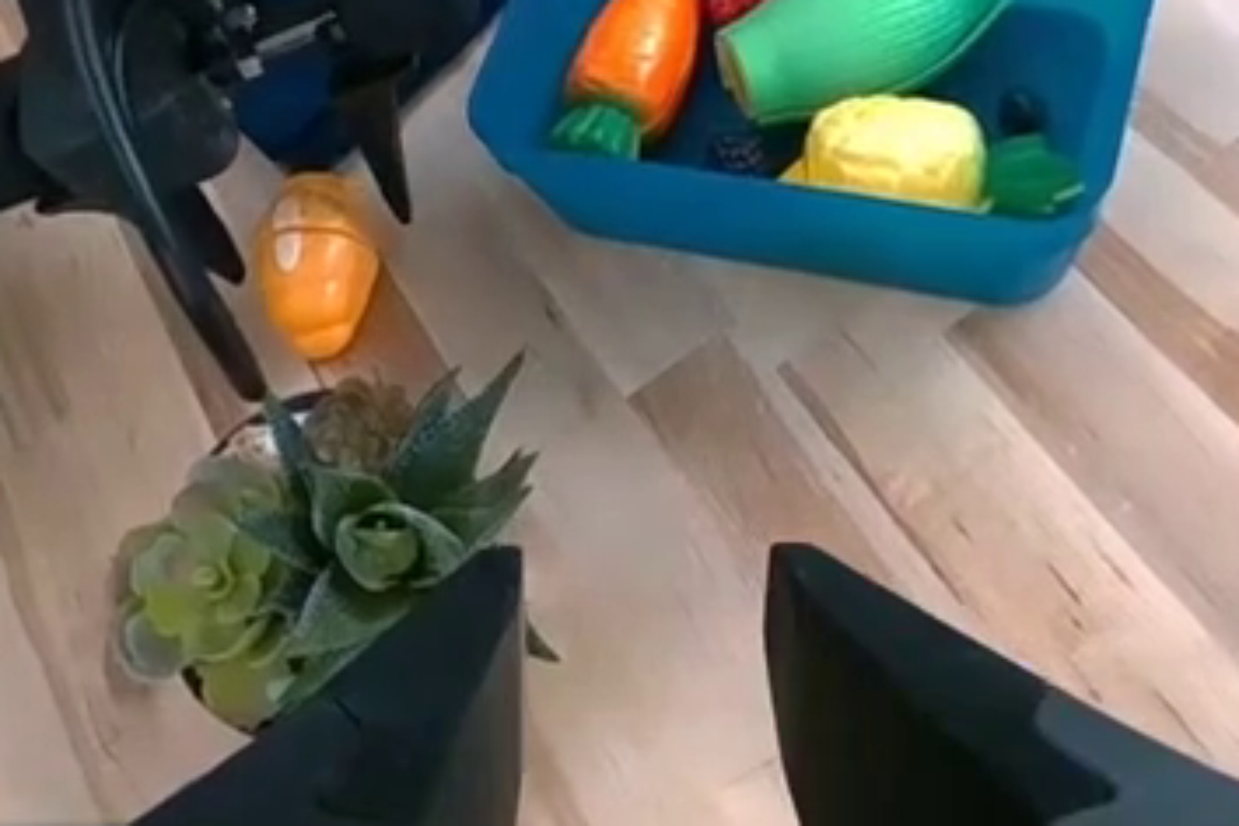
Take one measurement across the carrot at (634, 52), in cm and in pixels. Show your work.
True size ≈ 3.8 cm
Opposite edges: (583, 40), (692, 67)
Size in the image = sqrt((692 - 583)^2 + (67 - 40)^2) = 112 px
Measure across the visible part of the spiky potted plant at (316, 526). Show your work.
True size ≈ 11.8 cm
Opposite edges: (140, 677), (465, 399)
Size in the image = sqrt((465 - 140)^2 + (677 - 399)^2) = 428 px
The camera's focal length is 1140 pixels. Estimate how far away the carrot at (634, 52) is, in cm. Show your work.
Depth = focal length * true size / size in the image = 1140 * 3.8 / 112 = 38.7 cm
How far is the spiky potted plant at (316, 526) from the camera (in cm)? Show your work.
Depth = focal length * true size / size in the image = 1140 * 11.8 / 428 = 31.4 cm
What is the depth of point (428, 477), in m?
0.293
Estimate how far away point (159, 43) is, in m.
0.306
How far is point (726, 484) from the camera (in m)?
0.354
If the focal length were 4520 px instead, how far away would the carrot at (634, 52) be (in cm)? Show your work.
Depth = focal length * true size / size in the image = 4520 * 3.8 / 112 = 153.4 cm
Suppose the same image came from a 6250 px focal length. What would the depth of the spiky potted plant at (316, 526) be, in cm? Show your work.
Depth = focal length * true size / size in the image = 6250 * 11.8 / 428 = 172.3 cm
